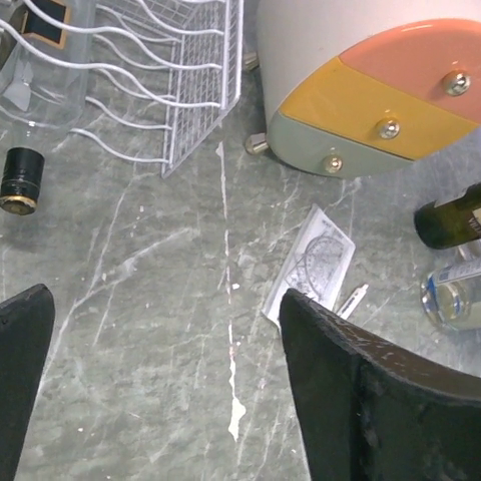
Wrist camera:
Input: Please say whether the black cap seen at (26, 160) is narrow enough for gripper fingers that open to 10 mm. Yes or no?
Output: No
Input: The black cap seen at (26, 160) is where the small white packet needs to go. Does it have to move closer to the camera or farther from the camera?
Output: Closer
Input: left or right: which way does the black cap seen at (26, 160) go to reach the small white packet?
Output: Right
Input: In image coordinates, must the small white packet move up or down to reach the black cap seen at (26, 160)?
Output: Up
